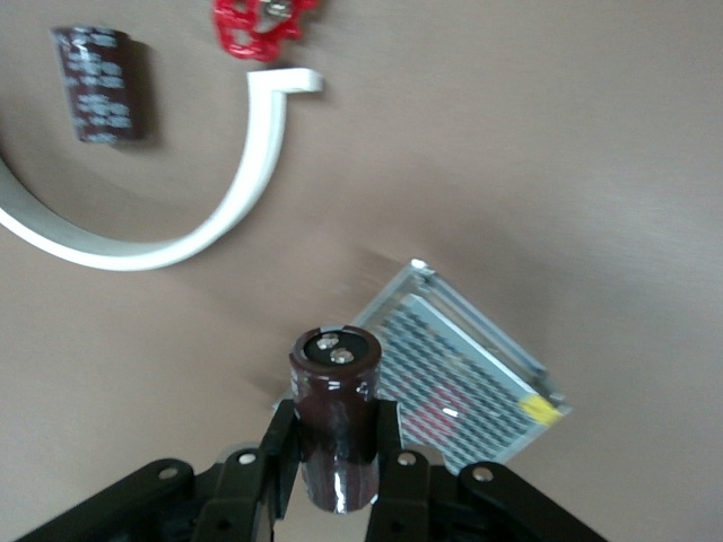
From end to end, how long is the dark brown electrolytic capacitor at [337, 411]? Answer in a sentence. The span of the dark brown electrolytic capacitor at [337, 411] along its longest direction is 66 millimeters.
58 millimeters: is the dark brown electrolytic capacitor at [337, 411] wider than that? Nope.
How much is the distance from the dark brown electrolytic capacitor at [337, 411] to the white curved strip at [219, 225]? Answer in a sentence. Measured in 3D, the distance from the dark brown electrolytic capacitor at [337, 411] to the white curved strip at [219, 225] is 116 millimeters.
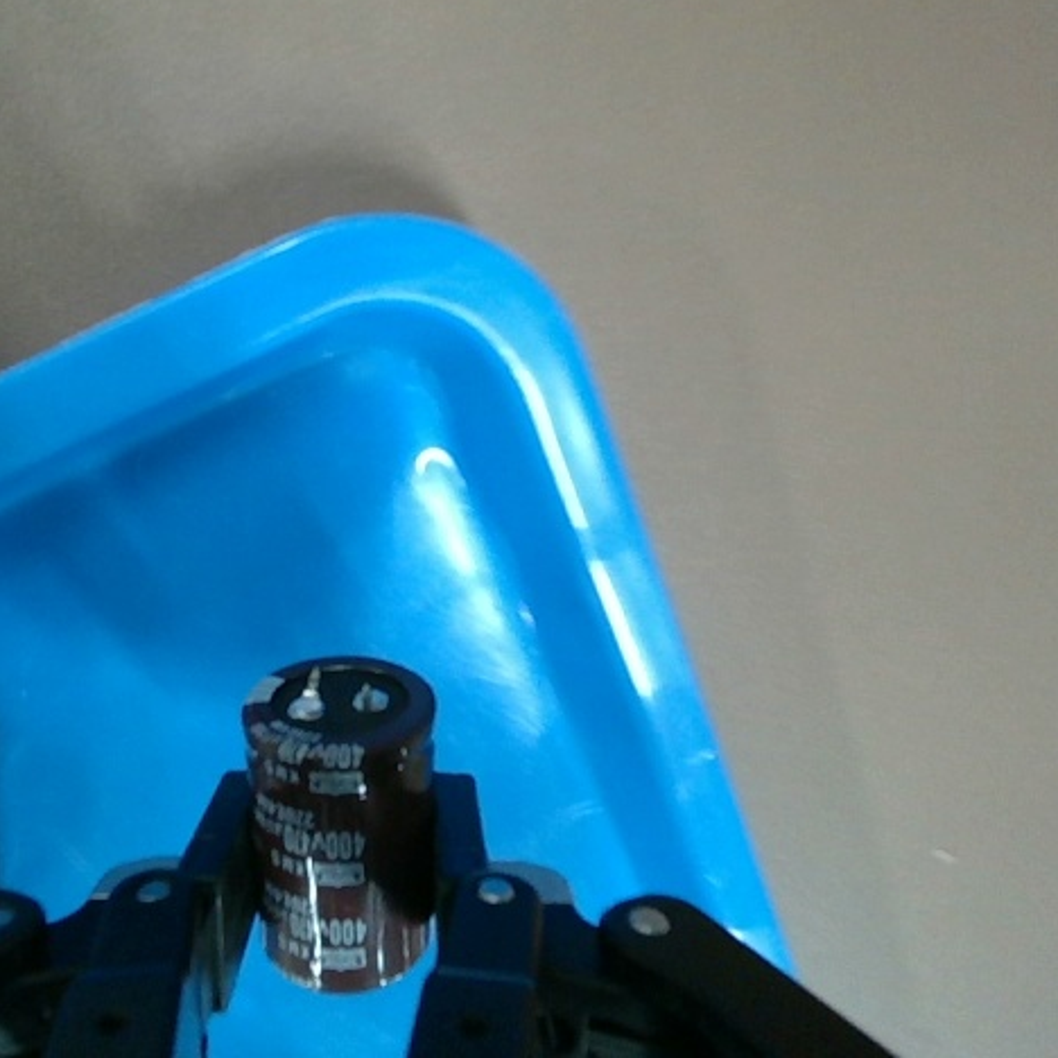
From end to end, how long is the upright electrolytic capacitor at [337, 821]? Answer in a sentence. The span of the upright electrolytic capacitor at [337, 821] along its longest direction is 51 millimeters.
